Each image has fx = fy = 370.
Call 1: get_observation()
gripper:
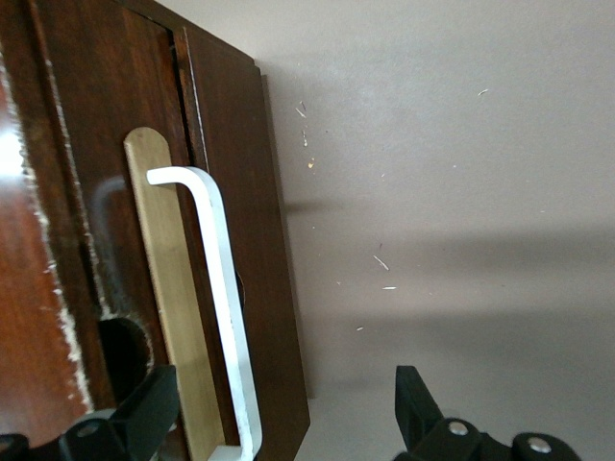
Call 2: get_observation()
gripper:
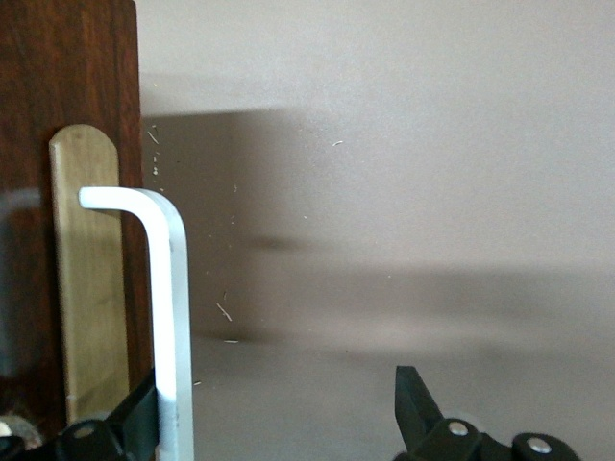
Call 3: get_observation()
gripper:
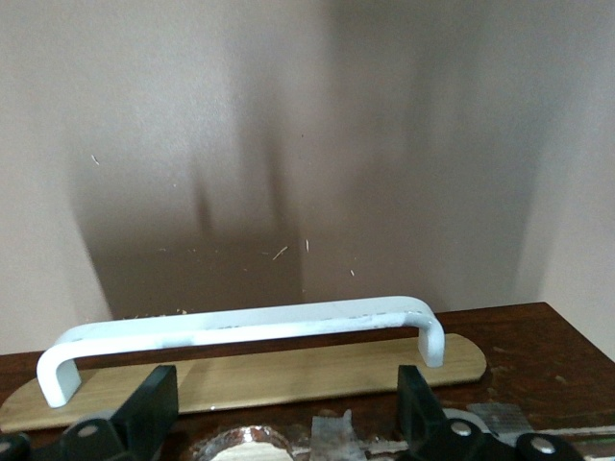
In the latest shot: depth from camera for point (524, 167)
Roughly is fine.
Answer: Roughly 11 inches.
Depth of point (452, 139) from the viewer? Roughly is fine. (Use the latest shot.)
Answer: About 11 inches from the camera.
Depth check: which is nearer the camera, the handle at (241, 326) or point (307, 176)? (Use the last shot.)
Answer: The handle at (241, 326) is nearer the lens.
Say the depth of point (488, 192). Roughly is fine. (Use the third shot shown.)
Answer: Approximately 12 inches.
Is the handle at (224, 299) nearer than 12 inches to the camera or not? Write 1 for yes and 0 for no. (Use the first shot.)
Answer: 1
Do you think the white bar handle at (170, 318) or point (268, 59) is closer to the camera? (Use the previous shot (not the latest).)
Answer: Going with the white bar handle at (170, 318).
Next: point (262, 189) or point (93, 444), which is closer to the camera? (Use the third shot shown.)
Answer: That's point (93, 444).
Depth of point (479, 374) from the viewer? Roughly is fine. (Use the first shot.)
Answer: Roughly 12 inches from the viewpoint.
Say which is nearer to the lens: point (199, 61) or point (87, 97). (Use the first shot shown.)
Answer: That's point (87, 97).
